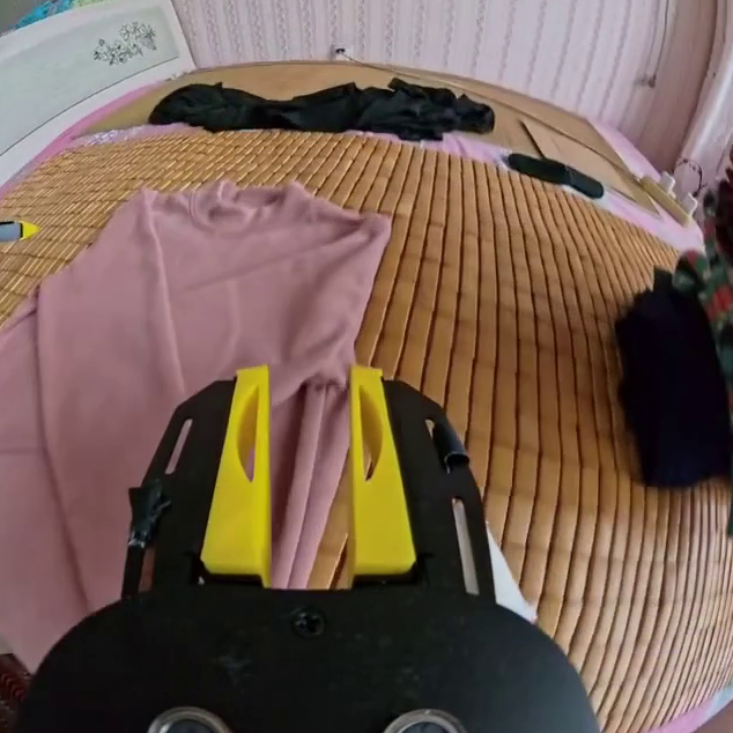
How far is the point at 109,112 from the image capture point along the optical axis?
0.85m

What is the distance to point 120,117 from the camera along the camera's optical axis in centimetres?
79.1

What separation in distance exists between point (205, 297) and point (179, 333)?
53mm

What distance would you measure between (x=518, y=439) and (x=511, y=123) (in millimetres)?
1001

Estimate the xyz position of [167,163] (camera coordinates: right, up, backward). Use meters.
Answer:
(-0.413, 0.447, -0.534)

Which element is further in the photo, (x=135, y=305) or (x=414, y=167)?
(x=414, y=167)

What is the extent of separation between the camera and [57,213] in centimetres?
44.1

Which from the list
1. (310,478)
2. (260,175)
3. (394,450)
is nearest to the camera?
(394,450)

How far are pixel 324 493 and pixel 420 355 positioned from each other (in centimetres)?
16.3

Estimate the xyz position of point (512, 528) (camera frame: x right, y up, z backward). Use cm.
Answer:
(13.0, -13.6, -24.8)

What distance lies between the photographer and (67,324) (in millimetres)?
291

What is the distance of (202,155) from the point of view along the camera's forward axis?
0.55 m

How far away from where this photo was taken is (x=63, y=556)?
17.7 centimetres

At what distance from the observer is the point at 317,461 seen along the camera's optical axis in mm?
255

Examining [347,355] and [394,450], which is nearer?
[394,450]

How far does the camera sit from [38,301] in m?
0.30

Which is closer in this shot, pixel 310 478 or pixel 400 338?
pixel 310 478

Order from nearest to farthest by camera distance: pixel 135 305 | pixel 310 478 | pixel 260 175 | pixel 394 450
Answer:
pixel 394 450
pixel 310 478
pixel 135 305
pixel 260 175

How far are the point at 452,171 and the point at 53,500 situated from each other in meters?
0.77

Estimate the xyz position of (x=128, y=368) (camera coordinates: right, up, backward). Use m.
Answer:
(-0.245, -0.001, -0.278)

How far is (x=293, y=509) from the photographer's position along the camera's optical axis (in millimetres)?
232

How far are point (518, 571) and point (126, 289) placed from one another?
20.35 inches
